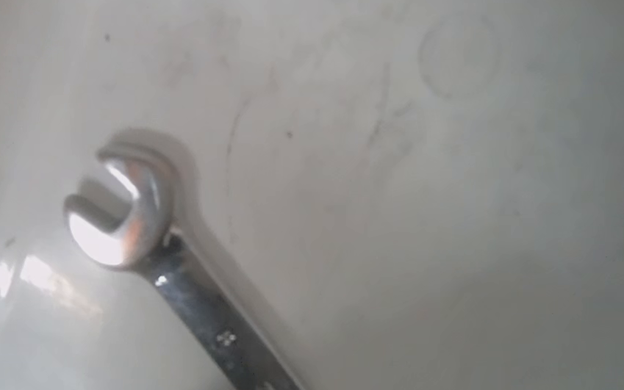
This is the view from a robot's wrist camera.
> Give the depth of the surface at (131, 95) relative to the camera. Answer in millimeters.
It's about 80 mm away.
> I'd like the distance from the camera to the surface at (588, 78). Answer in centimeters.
Around 8.8 cm.
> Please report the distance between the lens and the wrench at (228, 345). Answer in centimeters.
Close to 9.0 cm.
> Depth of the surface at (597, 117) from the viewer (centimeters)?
The surface at (597, 117) sits about 9.0 cm away.
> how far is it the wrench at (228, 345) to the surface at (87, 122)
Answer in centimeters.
Approximately 4.5 cm.
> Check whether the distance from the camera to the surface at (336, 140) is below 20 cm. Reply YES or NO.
YES
